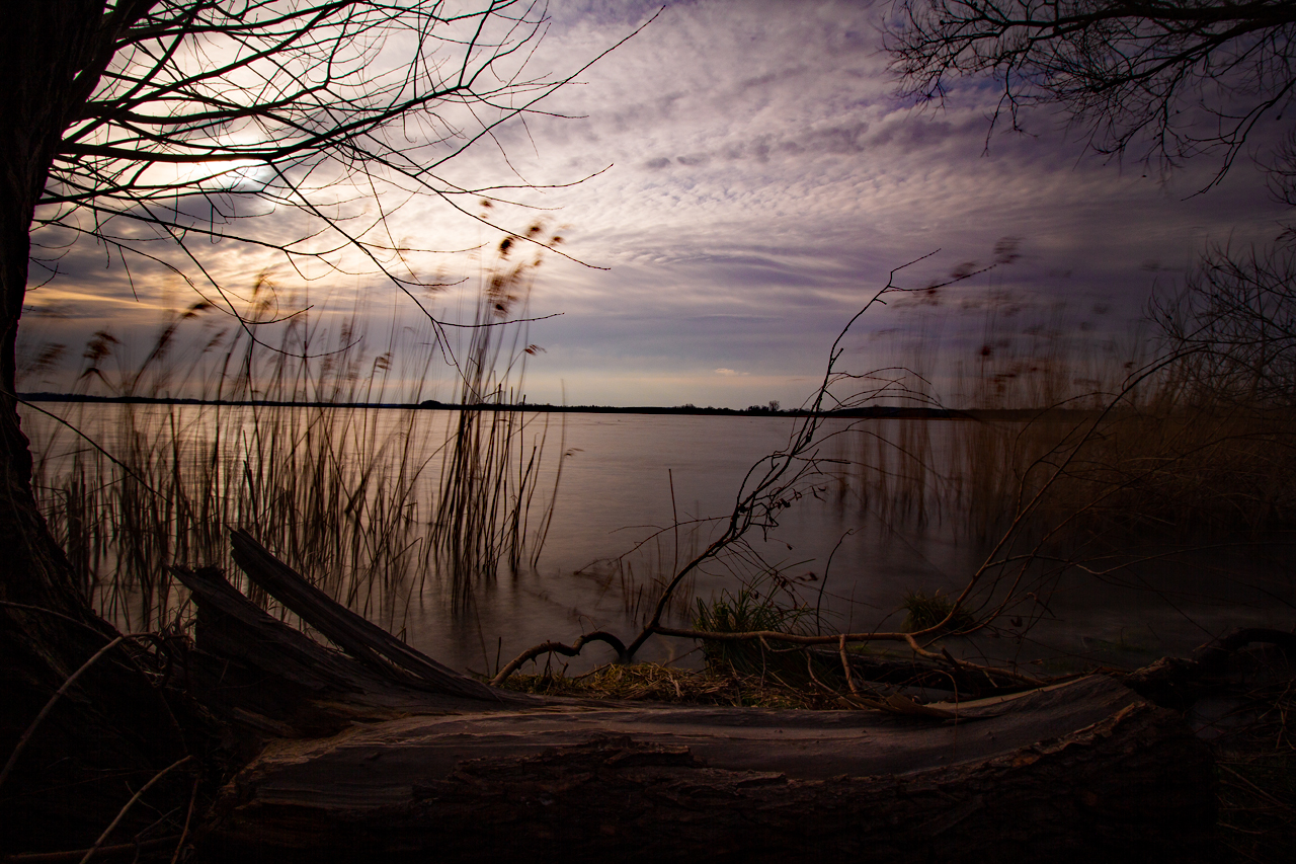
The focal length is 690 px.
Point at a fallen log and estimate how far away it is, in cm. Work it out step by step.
Position in the image: (685, 771)
Edge pixels: (258, 756), (1207, 794)
Apparent size = √((1207 − 258)² + (794 − 756)²) = 950 px
Actual size ≈ 210.0 cm
Distance = focal length × actual size ÷ apparent size = 690 × 210.0 ÷ 950 = 152.5 cm
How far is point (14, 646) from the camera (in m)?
1.61
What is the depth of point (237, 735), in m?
1.75
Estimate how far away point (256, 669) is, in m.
1.80
